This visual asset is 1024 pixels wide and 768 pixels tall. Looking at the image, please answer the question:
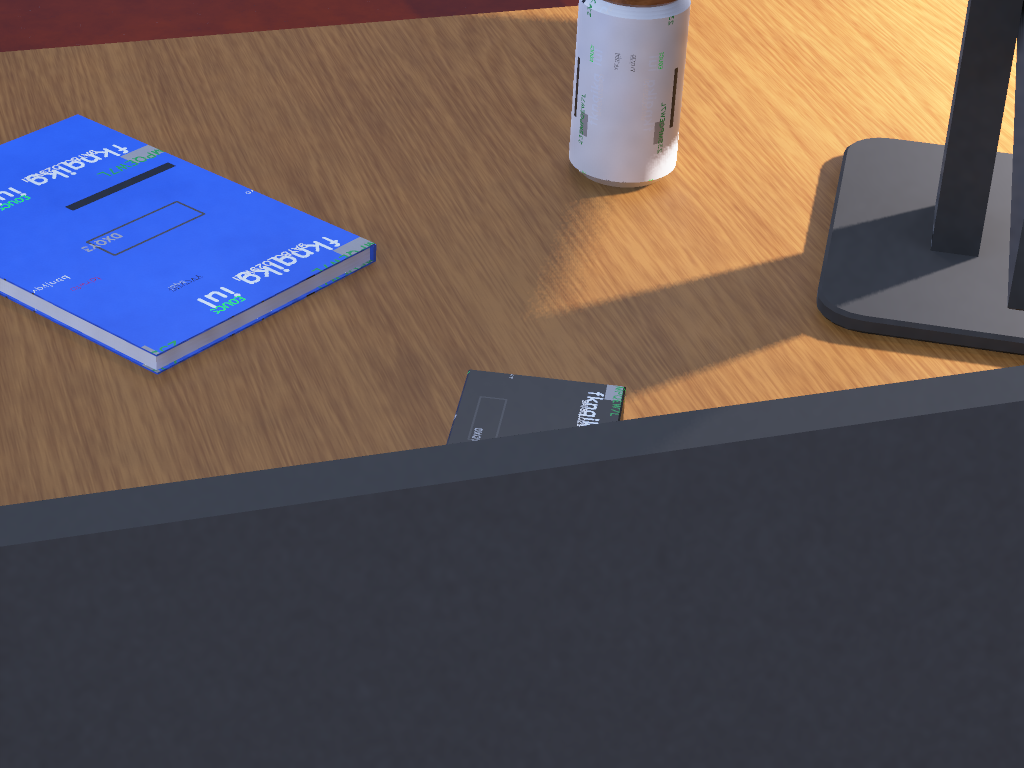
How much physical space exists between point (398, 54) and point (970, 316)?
0.442 meters

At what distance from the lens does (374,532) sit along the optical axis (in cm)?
66.1

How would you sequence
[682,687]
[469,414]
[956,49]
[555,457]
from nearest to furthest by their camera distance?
[555,457] → [682,687] → [469,414] → [956,49]

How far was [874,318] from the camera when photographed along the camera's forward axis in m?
1.111

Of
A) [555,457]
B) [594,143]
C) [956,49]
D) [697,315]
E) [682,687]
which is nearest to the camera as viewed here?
[555,457]

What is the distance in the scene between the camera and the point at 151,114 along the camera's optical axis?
1.299m

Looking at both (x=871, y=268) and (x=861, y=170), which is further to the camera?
(x=861, y=170)

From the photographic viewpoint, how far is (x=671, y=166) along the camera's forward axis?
1.249 meters

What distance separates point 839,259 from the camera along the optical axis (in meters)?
1.162

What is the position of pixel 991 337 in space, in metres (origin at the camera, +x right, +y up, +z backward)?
(0.238, 0.023, -1.102)

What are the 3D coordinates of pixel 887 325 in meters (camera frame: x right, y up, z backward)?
(0.188, 0.029, -1.109)

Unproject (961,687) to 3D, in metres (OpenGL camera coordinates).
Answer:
(0.157, -0.106, -0.775)

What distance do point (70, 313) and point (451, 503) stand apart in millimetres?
466

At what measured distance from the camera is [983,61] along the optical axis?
1.116 meters

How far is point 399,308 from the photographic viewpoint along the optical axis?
111.7 centimetres

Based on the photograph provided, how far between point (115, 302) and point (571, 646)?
45.1 centimetres

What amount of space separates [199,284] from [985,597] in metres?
0.488

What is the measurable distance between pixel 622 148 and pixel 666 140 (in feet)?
0.087

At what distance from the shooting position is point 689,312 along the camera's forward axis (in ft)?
3.696

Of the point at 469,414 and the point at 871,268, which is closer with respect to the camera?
the point at 469,414

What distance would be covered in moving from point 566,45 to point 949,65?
244 millimetres

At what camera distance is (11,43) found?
3165 mm

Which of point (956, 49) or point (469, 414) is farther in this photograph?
point (956, 49)
